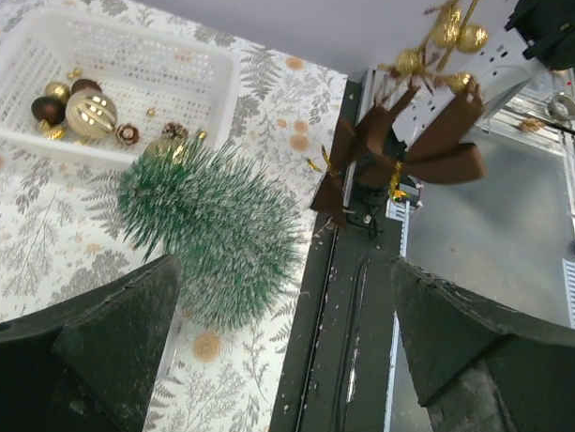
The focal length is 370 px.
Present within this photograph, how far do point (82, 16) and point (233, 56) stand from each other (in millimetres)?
260

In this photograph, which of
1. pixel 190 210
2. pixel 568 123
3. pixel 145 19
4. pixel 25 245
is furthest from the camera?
pixel 568 123

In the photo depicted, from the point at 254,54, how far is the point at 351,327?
59.9 cm

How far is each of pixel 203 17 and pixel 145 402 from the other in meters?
0.869

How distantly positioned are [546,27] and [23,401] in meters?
0.549

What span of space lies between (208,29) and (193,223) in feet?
2.467

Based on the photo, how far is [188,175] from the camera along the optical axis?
0.177 metres

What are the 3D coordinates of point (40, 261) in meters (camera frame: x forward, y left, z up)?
(0.522, 0.356, -0.066)

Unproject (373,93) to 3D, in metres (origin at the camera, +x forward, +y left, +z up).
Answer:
(0.828, -0.196, 0.278)

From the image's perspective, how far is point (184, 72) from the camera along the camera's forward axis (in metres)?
0.665

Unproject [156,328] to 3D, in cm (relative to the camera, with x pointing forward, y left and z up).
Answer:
(12.3, 4.4, -3.8)

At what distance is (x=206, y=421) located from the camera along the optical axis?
0.480 m

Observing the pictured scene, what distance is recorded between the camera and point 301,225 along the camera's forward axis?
0.637m

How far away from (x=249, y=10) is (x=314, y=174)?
0.394 metres

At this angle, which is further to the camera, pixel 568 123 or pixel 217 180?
pixel 568 123

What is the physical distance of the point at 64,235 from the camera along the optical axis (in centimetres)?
54.5

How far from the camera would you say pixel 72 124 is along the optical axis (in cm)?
56.6

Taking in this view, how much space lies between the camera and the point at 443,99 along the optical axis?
507 millimetres

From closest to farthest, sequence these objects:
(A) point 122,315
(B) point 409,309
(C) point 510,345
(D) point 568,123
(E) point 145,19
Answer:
(C) point 510,345
(A) point 122,315
(B) point 409,309
(E) point 145,19
(D) point 568,123

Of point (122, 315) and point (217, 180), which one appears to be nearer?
point (122, 315)

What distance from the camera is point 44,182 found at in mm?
573

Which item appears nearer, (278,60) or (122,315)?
(122,315)

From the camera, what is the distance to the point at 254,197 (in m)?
0.234
